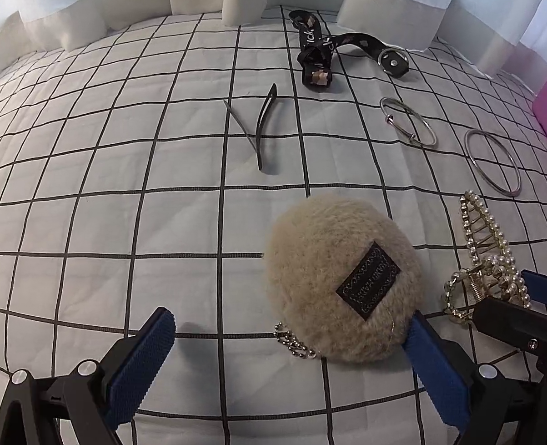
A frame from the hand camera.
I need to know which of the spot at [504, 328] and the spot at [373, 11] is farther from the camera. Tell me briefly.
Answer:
The spot at [373, 11] lies farther out.
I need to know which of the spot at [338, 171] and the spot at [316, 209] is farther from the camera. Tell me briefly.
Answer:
The spot at [338, 171] lies farther out.
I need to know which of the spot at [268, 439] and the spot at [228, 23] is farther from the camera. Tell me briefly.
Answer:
The spot at [228, 23] lies farther out.
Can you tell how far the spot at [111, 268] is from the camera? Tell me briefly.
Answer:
The depth is 12.7 cm.
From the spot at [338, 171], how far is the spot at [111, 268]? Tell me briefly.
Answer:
It's about 13.8 cm.
